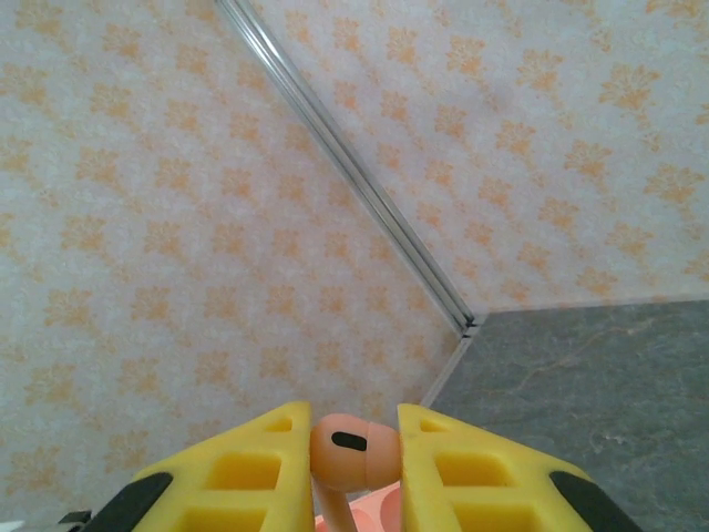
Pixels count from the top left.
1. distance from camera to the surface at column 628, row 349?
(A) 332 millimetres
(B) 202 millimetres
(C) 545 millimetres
C
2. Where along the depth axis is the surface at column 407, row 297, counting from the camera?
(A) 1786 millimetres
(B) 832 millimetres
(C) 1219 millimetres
B
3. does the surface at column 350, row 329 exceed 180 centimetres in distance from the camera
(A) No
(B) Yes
A
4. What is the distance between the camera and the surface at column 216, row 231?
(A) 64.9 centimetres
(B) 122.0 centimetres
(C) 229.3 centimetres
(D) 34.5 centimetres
A
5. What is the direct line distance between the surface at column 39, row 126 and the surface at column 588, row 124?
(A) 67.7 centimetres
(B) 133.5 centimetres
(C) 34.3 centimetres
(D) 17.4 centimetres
A
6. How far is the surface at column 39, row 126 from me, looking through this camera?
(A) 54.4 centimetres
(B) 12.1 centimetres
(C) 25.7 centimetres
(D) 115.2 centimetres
A
